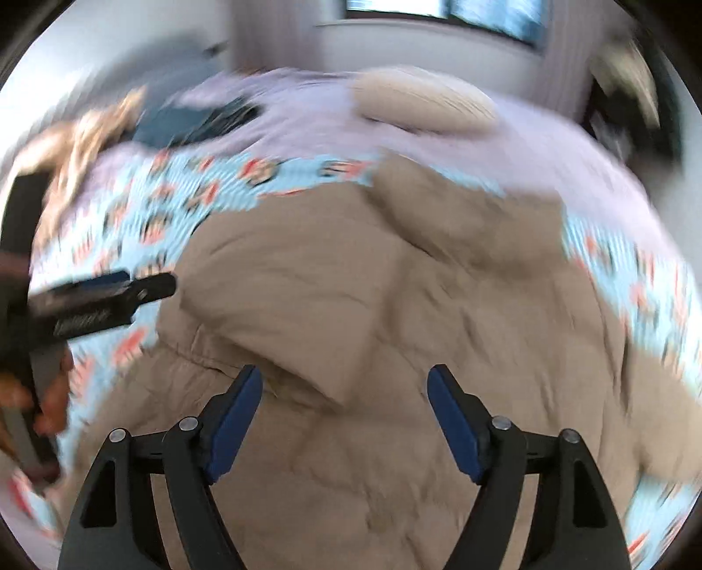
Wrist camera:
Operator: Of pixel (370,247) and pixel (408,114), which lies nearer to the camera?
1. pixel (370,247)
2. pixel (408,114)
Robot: 1
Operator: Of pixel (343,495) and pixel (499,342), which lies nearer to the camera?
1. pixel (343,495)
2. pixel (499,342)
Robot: 1
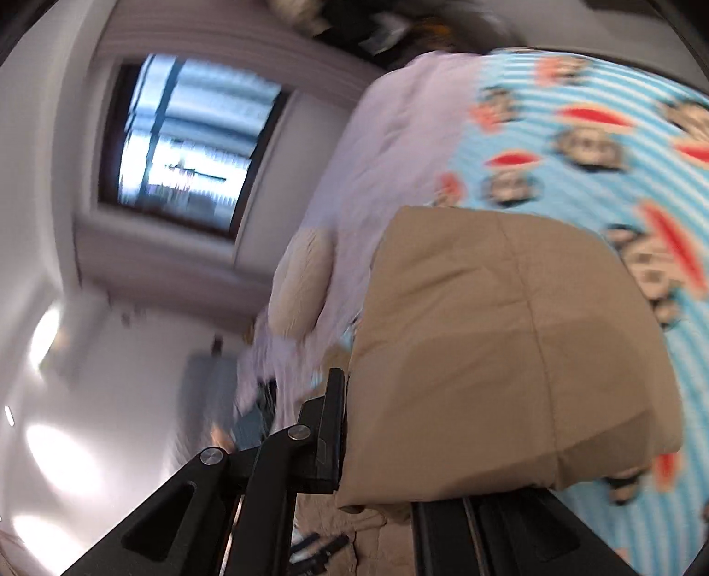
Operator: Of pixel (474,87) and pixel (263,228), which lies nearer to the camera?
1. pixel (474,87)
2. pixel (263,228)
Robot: 1
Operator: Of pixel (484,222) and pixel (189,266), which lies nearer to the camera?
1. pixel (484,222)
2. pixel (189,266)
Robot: 1
